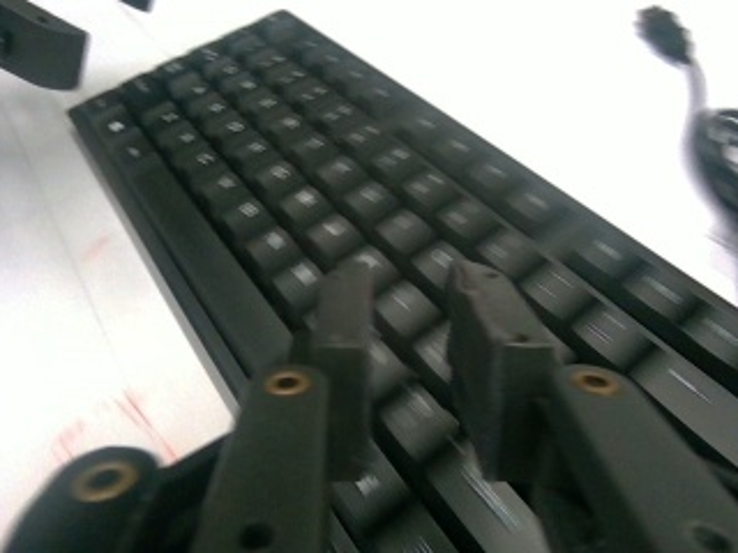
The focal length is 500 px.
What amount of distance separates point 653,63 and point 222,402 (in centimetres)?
25.5

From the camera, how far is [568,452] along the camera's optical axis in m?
0.062

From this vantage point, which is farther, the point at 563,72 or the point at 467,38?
the point at 467,38

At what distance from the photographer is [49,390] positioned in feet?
0.540

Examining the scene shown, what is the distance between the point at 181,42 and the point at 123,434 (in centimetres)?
24.1

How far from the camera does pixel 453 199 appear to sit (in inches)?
6.80

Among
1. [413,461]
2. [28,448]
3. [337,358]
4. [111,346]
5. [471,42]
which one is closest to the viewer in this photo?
[337,358]

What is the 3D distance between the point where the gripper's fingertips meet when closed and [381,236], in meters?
0.057

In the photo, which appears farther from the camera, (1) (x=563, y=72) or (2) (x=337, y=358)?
(1) (x=563, y=72)

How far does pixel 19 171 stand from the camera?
0.772 feet

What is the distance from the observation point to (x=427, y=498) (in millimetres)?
121

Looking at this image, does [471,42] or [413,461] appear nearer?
[413,461]

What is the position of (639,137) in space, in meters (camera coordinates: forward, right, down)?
(0.217, 0.118, -0.061)

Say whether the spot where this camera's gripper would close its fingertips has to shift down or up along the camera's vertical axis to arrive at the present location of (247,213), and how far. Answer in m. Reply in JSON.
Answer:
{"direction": "up", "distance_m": 0.029}

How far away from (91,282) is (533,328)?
175 mm

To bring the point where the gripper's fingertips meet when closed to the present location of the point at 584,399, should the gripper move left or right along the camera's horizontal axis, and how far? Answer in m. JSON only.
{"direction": "right", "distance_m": 0.020}

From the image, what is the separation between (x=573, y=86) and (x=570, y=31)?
0.171 ft

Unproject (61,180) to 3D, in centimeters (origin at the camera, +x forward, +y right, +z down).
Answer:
(22.9, -14.2, -4.4)

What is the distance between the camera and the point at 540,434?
2.95 inches

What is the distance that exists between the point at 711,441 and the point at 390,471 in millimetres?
76

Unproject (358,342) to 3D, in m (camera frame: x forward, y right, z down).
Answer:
(0.080, -0.002, 0.010)

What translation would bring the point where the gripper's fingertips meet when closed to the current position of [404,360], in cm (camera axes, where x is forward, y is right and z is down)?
(3.1, 0.2, 1.8)

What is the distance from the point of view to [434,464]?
0.122 m

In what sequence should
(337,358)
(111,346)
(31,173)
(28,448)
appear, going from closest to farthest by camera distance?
(337,358) < (28,448) < (111,346) < (31,173)

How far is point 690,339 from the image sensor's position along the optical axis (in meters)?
0.134

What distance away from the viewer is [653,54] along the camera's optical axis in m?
0.254

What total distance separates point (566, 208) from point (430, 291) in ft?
0.183
